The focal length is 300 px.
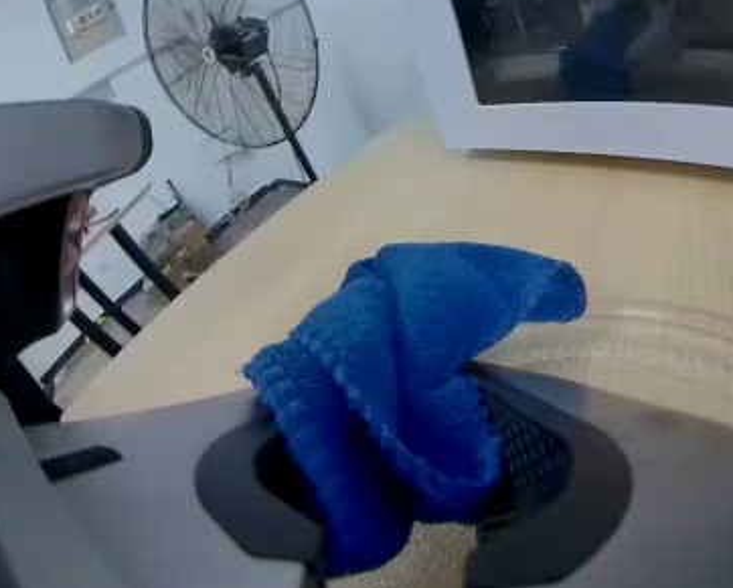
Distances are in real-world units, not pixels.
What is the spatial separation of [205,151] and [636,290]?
2.721 meters

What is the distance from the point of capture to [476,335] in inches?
3.93

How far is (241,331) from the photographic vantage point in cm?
22.2

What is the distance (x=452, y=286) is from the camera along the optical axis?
10.2 centimetres

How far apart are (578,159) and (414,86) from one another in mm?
1039

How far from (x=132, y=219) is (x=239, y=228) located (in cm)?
87.9

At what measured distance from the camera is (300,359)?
88mm

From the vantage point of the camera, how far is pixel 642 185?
0.142 m

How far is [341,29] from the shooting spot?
3.149 feet

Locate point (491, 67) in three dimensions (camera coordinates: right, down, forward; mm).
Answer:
(84, -155, 163)

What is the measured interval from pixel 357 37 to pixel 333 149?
29.27 inches

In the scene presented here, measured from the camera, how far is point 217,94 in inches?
37.79

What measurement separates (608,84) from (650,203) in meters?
0.080

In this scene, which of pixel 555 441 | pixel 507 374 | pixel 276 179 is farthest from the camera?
pixel 276 179

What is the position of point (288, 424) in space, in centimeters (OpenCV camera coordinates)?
(-2.0, 3.3, 7.8)

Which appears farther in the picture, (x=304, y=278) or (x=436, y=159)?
(x=436, y=159)

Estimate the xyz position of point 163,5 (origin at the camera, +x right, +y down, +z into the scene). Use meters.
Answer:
(-0.785, -0.939, 0.702)

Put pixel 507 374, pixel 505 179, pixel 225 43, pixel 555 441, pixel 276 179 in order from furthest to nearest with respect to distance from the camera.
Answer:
pixel 276 179, pixel 225 43, pixel 505 179, pixel 507 374, pixel 555 441

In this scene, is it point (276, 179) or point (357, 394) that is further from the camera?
point (276, 179)

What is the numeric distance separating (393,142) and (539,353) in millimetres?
315

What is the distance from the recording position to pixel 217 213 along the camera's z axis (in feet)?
7.986

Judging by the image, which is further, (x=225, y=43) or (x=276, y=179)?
(x=276, y=179)

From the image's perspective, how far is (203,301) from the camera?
27.3 centimetres
